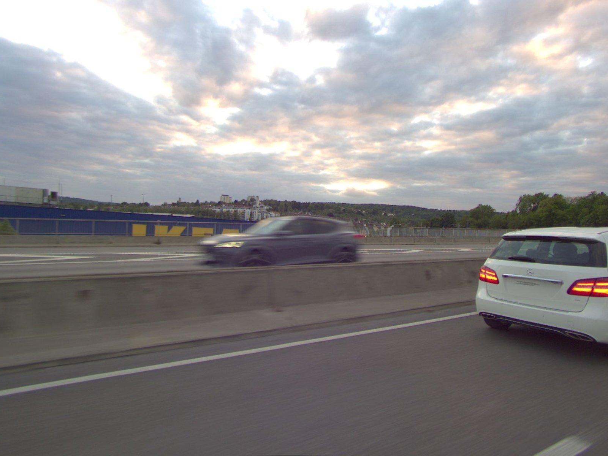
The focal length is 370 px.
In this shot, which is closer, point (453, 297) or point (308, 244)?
point (453, 297)

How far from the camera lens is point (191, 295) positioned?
17.3ft

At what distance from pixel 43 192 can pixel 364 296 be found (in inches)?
2547

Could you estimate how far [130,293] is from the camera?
16.0 ft

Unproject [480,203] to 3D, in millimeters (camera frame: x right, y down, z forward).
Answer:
(2145, -281, 4645)

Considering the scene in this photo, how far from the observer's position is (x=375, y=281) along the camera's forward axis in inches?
289

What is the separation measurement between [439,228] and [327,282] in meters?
35.2

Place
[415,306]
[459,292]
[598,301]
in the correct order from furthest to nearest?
[415,306]
[459,292]
[598,301]

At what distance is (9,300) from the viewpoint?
417 cm

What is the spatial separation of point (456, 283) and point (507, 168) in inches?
57.3

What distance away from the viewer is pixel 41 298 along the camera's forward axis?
433cm

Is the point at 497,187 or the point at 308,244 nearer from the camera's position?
the point at 497,187

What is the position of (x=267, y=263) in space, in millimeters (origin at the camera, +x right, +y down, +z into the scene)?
(-959, 886, 9737)

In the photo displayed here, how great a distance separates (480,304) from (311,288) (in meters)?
2.75

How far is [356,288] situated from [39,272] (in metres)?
8.53

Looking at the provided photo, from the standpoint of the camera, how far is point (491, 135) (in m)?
4.35

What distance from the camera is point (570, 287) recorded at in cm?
395

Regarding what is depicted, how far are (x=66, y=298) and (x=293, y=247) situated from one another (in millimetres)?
5423

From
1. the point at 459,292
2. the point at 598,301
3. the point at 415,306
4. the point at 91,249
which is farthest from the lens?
the point at 91,249

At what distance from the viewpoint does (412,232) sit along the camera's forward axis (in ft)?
122

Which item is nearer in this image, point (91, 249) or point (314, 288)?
point (314, 288)

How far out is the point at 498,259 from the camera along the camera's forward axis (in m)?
4.42

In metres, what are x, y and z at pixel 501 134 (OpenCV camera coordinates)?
(2.24, -1.02, 4.34)
